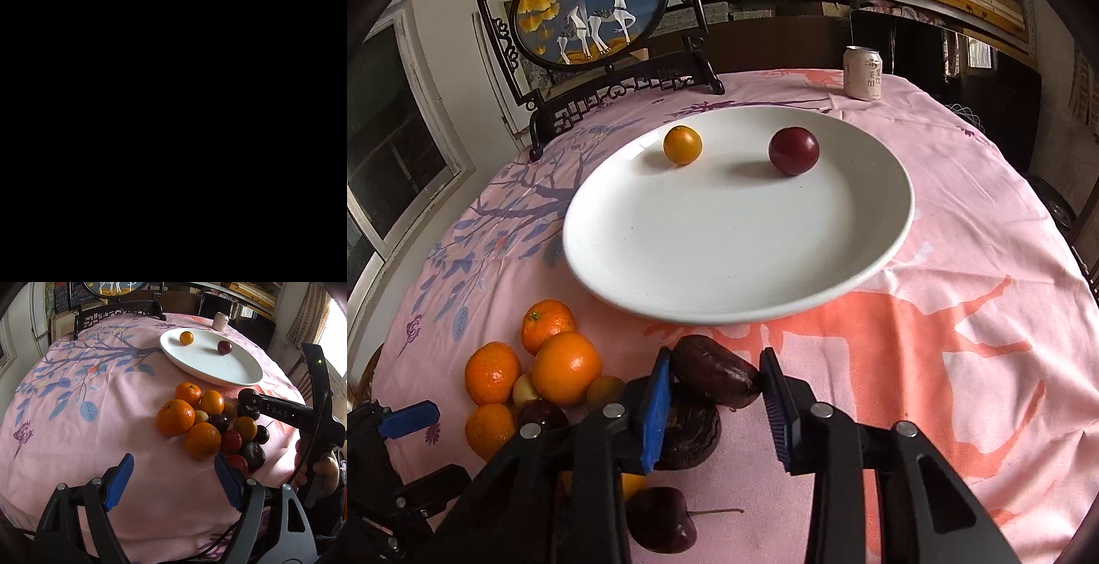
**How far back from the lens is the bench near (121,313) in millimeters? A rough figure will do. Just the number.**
395

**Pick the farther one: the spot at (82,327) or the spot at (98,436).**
spot at (82,327)

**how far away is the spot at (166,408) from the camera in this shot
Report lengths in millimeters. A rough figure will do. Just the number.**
144

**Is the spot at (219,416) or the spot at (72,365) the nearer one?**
spot at (219,416)

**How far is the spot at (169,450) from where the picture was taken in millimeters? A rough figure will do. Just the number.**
151

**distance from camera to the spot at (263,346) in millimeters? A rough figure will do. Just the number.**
1163

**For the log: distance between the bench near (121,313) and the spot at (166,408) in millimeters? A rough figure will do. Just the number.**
539

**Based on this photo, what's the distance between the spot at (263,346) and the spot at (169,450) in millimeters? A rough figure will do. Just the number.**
1744

